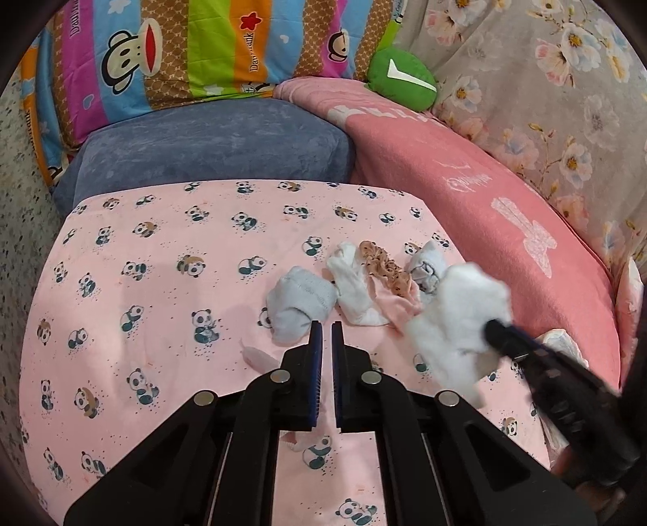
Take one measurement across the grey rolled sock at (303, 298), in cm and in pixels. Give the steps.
Physical size ≈ 7.0 cm
Edge pixels: (272, 337), (321, 277)
Size in pixels = sqrt((321 - 272)^2 + (337 - 277)^2) = 77 px
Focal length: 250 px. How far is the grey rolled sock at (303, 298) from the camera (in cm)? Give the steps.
Distance = focal length * physical size / size in pixels = 250 * 7.0 / 77 = 22.7 cm
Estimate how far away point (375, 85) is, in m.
0.906
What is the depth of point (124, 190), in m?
0.296
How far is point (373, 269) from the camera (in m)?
0.263
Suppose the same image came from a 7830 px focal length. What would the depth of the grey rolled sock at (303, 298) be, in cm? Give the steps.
Distance = focal length * physical size / size in pixels = 7830 * 7.0 / 77 = 711.8 cm
